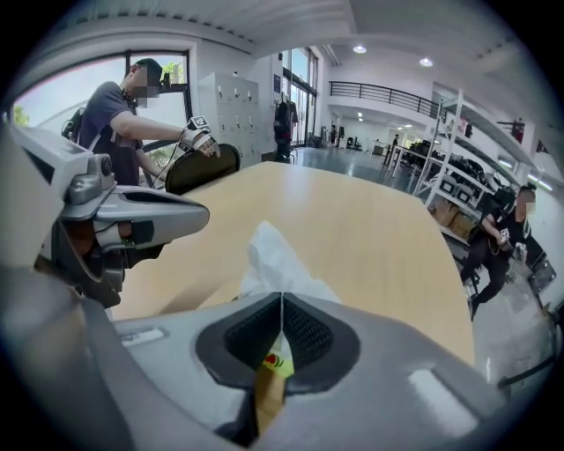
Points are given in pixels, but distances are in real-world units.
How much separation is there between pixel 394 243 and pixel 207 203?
0.589 metres

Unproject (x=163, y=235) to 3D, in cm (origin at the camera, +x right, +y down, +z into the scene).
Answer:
(-11.8, 0.8, 10.3)

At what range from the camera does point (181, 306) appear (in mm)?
171

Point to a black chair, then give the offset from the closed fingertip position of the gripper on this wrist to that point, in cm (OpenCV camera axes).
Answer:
(198, 167), offset (-36.5, -31.2, 38.5)

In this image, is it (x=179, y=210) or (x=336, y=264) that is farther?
(x=336, y=264)

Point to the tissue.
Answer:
(271, 260)

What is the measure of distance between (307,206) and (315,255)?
0.633ft

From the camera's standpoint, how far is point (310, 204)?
0.424 meters

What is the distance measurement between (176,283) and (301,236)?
0.932 ft

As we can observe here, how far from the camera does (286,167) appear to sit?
2.471ft

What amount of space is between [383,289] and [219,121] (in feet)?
6.776

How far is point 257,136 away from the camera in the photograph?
6.386 feet

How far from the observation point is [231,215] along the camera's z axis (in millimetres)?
375

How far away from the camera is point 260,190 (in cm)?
50.1

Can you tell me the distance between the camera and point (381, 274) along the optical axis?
22.3 centimetres

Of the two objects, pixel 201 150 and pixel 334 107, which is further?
pixel 334 107

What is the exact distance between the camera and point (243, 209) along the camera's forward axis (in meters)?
0.401

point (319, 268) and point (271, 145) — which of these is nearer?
point (319, 268)

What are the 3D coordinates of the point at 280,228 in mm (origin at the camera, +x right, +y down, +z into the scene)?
(-9, 3, 332)
